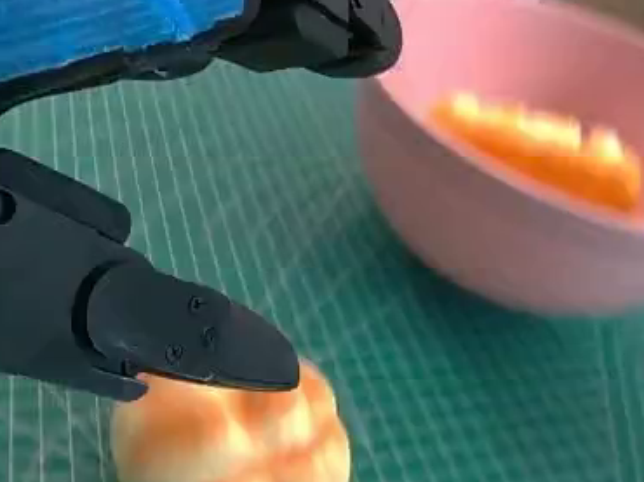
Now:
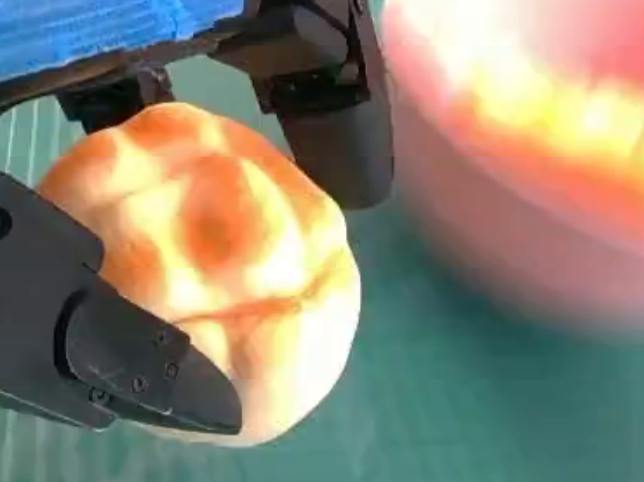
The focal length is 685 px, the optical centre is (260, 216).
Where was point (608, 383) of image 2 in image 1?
[570, 371]
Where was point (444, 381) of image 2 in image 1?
[428, 372]
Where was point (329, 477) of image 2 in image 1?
hidden
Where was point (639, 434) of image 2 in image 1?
[600, 413]
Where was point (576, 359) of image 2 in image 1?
[541, 351]
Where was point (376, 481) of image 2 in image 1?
[377, 458]
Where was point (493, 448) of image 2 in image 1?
[476, 427]
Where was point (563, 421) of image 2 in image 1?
[534, 404]
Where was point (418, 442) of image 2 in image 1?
[410, 424]
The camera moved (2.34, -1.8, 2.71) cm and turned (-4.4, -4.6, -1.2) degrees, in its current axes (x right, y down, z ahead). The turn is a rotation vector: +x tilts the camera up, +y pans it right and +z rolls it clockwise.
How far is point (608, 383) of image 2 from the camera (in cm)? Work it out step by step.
Match in image 1: (570, 371)
Lens distortion: small
Corrected for the turn = (570, 371) rotated by (4.4, 4.6, 1.2) degrees = (631, 329)
Shift in y = 329 - 383 = -54 px
Pixels from centre = 329 - 216 = 113 px
Depth = (focal length * move down - pixels from centre * move ahead) / shift = (685 * (-1.8) - 113 * 2.71) / (-54) = (-1233 - 306.23) / (-54) = -1539.23 / (-54) = 28.5 cm
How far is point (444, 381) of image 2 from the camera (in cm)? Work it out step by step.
Match in image 1: (428, 372)
Lens distortion: small
Corrected for the turn = (428, 372) rotated by (4.4, 4.6, 1.2) degrees = (482, 324)
Shift in y = 324 - 381 = -57 px
Pixels from centre = 324 - 216 = 108 px
Depth = (focal length * move down - pixels from centre * move ahead) / shift = (685 * (-1.8) - 108 * 2.71) / (-57) = (-1233 - 292.68) / (-57) = -1525.68 / (-57) = 26.8 cm
